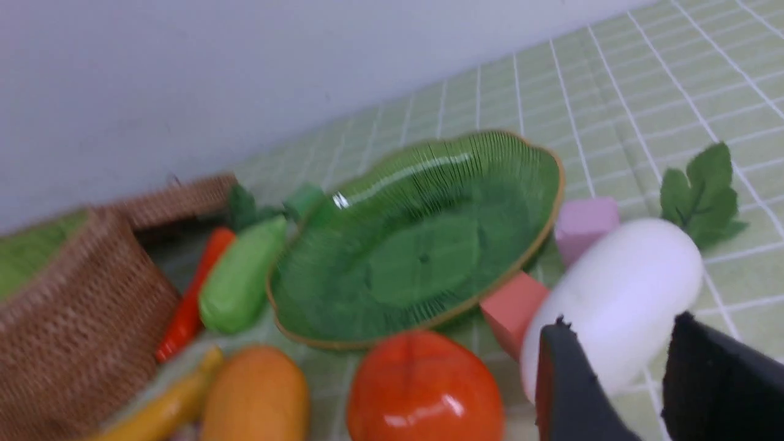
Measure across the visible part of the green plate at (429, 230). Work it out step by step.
Real span ~ 24.2 cm
Opposite edges: (278, 325), (555, 155)
Span in the image = sqrt((555 - 278)**2 + (325 - 155)**2) = 325 px
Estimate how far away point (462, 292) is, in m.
0.404
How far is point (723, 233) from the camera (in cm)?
32.3
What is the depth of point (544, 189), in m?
0.424
